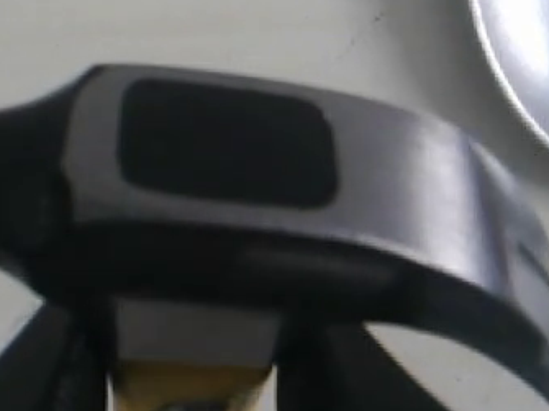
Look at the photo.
- How far apart, point to point, are point (349, 140) and the hammer @ (226, 148)?
- Straight line: 0.013 meters.
- Please tell me the depth of the hammer @ (226, 148) as seen from the camera.
- Somewhere near 0.076 meters.
- How far do you reckon point (189, 380) is from point (104, 212)?
- roughly 0.037 meters
- Give me the range from the camera to point (276, 99).
- Around 0.081 meters.
- From the viewpoint of this shot, is point (358, 329) under 0.2 meters away?
- Yes
